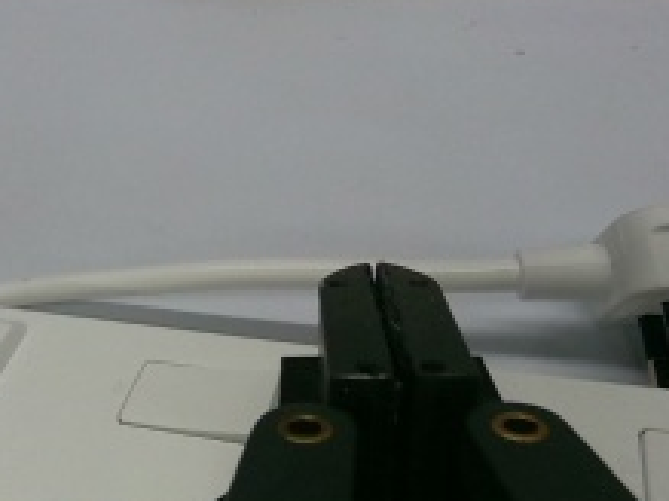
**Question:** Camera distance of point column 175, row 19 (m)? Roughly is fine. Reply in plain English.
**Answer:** About 0.29 m.

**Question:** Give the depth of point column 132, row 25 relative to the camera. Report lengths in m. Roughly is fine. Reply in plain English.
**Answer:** 0.28 m or so.

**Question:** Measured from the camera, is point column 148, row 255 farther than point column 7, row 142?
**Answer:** No

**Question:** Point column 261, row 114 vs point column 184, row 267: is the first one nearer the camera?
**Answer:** No

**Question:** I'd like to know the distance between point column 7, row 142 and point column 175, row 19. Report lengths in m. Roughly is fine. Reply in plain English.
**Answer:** Best guess: 0.09 m.

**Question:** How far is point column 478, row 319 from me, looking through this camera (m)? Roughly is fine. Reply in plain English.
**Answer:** Close to 0.16 m.

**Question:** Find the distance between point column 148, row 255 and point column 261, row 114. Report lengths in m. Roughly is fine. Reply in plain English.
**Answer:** Close to 0.07 m.

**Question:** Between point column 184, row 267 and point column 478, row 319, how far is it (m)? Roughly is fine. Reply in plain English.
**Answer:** I get 0.07 m.

